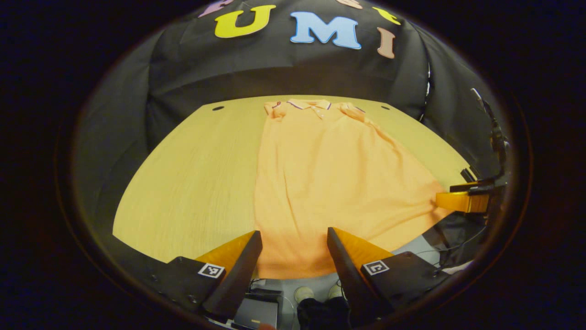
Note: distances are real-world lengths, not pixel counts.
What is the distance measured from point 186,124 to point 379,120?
2.475ft

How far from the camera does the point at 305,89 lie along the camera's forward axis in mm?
687

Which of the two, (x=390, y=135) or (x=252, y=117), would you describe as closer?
(x=390, y=135)

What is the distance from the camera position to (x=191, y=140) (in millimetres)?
336

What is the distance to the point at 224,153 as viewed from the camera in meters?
0.29

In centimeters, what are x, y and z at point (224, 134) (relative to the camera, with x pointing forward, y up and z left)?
(35.5, 10.6, 18.6)

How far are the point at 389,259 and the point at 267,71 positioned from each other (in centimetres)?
84.2

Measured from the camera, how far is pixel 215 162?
265 mm

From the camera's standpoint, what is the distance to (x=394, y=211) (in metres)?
0.18

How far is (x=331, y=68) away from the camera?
1.948 feet

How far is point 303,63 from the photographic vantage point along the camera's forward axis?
1.844 ft

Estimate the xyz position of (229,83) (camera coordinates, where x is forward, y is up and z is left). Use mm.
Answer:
(602, 520, 341)

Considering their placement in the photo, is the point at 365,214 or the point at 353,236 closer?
the point at 353,236

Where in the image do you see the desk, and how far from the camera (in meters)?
[192, 183], 0.218 meters

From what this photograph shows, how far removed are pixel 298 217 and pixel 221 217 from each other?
0.11 meters

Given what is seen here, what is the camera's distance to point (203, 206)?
18.5 centimetres

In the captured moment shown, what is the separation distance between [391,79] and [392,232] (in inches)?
40.24

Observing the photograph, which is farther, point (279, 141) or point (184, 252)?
point (279, 141)
